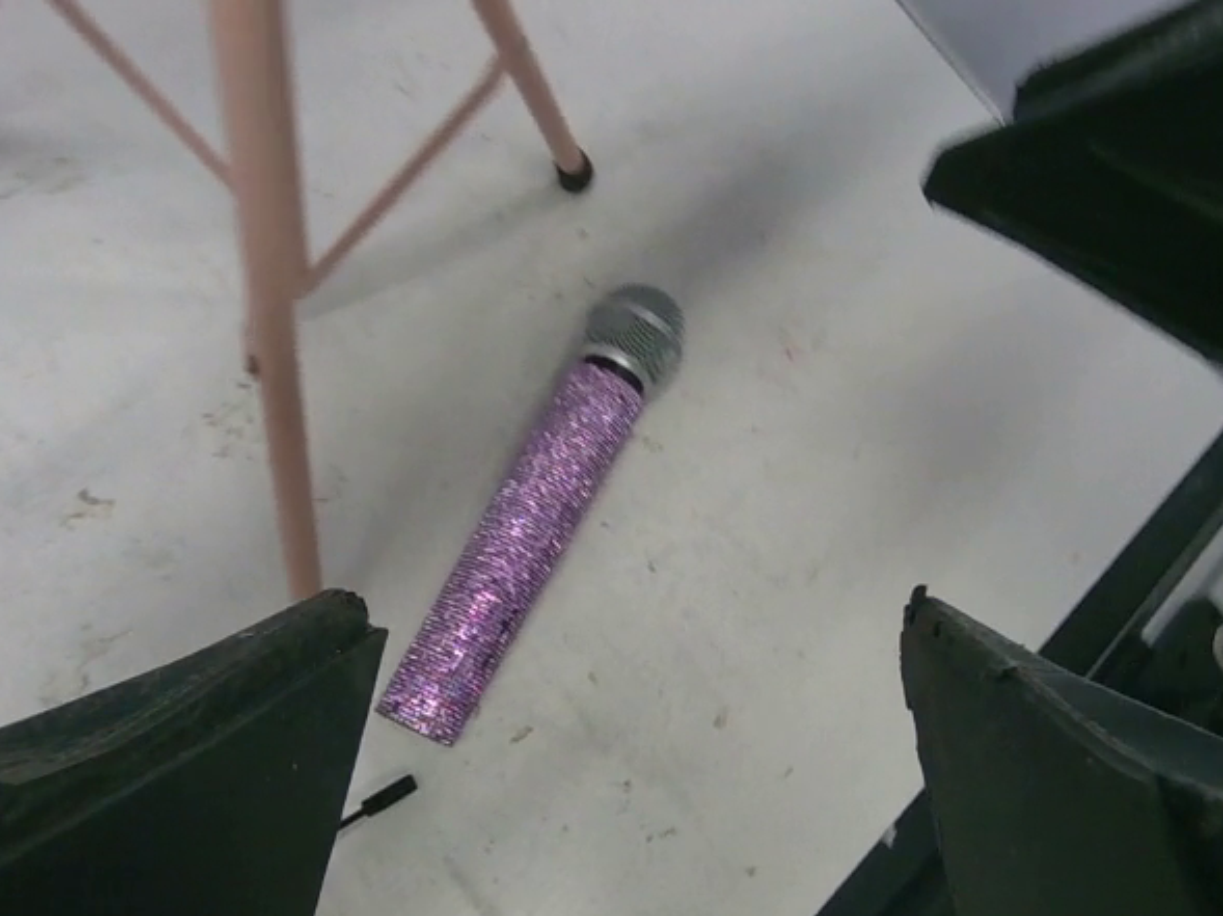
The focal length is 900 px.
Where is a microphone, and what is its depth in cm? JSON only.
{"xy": [628, 362], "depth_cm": 42.8}
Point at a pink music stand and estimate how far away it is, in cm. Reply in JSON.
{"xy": [275, 289], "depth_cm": 25.6}
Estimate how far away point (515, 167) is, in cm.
48.7
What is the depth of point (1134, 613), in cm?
53.4
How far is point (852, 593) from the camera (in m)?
0.478
